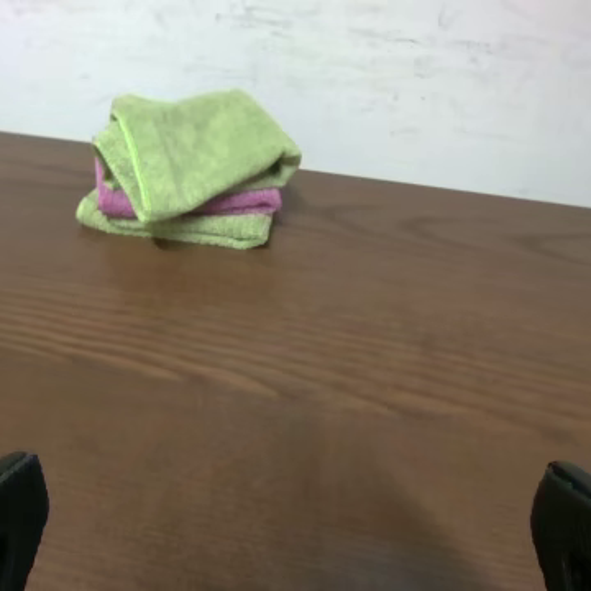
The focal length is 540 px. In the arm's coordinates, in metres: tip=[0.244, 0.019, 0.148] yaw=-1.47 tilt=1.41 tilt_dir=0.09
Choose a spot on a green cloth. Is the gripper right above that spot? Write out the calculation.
Green cloth: pixel (196, 148)
Where the gripper would land: below the image
Offset right in the image ≈ -0.071 m
Offset up in the image ≈ 0.379 m
Image right, in the arm's axes = (cos(yaw), sin(yaw)) = (cos(-1.47), sin(-1.47)) = (0.101, -0.995)
Image up, in the arm's axes = (-sin(yaw), cos(yaw)) = (0.995, 0.101)
Move = offset right · image right + offset up · image up = -0.071 · (0.101, -0.995) + 0.379 · (0.995, 0.101) = (0.370, 0.109) m
New position = tip + move = (0.244, 0.019) + (0.370, 0.109) = (0.614, 0.128) m
Distance to move = √(0.370² + 0.109²) = 0.386 m
Lined up (within 0.02 m)? 0.386 ≥ 0.02, so no
